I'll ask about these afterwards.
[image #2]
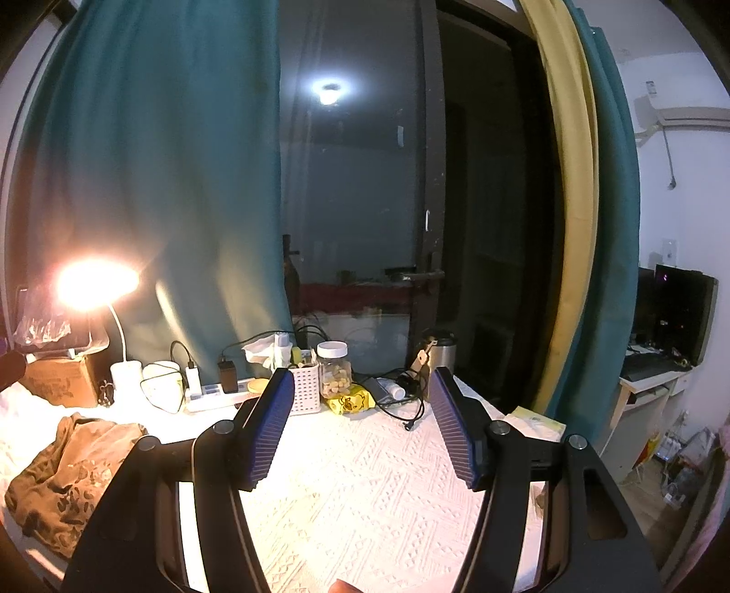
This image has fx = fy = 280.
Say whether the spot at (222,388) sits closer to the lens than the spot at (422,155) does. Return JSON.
{"answer": true}

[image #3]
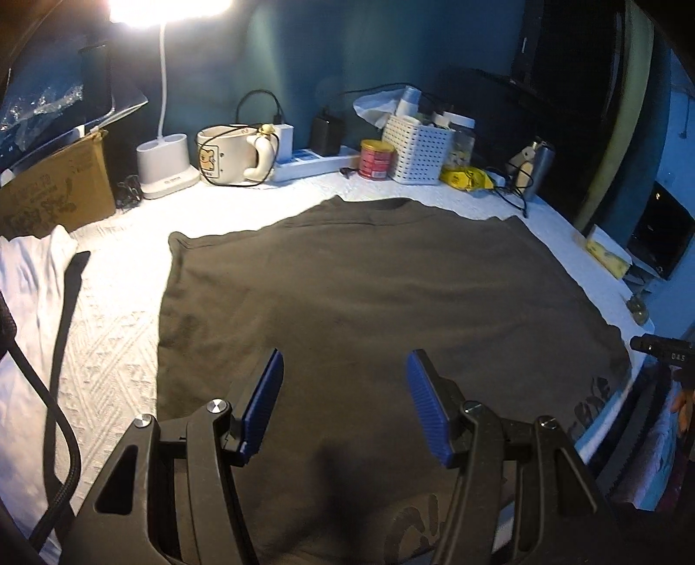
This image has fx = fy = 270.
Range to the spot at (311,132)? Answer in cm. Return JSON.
{"answer_cm": 41.1}

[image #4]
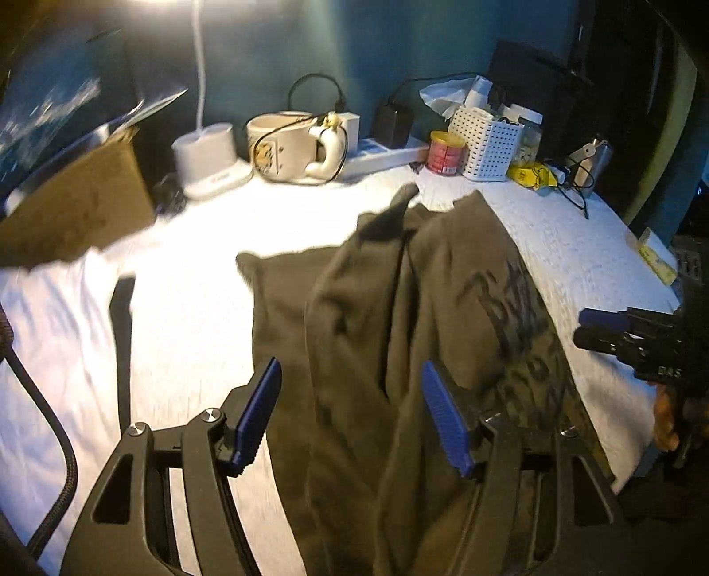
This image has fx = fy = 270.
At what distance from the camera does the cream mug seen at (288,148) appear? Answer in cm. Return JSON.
{"answer_cm": 30.8}

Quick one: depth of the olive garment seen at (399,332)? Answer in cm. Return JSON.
{"answer_cm": 17.6}

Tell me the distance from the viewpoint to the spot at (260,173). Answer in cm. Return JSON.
{"answer_cm": 33.2}

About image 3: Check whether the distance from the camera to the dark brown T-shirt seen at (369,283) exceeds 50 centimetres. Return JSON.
{"answer": false}

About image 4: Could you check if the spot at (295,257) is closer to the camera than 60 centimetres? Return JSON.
{"answer": true}

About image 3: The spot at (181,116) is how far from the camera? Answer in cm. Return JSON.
{"answer_cm": 31.1}

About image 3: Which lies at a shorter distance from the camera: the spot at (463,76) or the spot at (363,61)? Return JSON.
{"answer": "spot at (363,61)"}

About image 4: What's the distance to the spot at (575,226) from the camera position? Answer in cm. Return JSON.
{"answer_cm": 35.6}

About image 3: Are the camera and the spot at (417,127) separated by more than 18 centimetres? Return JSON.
{"answer": true}

